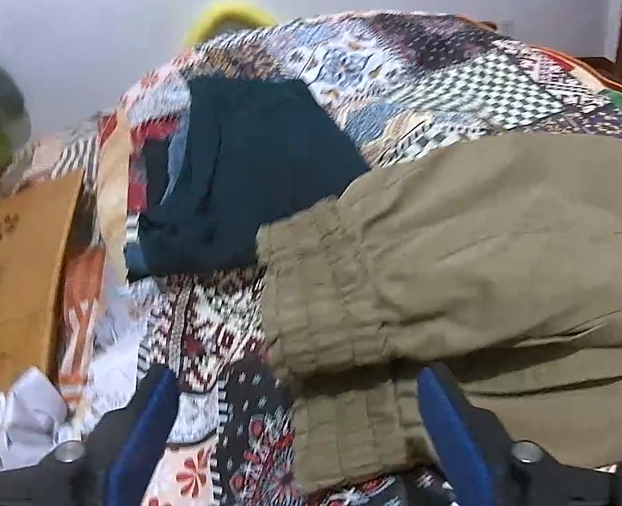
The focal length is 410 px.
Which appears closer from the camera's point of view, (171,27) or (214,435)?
(214,435)

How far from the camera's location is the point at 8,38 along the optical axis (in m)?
1.04

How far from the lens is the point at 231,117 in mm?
508

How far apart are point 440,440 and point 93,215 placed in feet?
2.34

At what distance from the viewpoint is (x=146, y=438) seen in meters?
0.08

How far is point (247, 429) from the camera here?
0.735 ft

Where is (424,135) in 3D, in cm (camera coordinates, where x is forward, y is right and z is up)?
(41.2, 12.2, 12.7)

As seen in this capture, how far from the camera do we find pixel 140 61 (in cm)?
131.1

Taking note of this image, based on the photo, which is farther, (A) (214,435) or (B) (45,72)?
(B) (45,72)

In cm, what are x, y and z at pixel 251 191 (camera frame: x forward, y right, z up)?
(42.7, -6.3, 6.5)

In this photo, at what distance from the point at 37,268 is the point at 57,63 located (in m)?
1.17

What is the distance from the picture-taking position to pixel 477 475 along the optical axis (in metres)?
0.07

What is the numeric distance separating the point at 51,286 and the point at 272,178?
32.8cm

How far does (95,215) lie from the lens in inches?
26.04

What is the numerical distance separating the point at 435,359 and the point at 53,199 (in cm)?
68.5

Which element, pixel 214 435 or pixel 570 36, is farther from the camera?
pixel 570 36

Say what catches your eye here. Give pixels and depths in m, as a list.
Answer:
- patchwork quilt (430, 65): 0.639 m

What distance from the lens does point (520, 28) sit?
1.60m
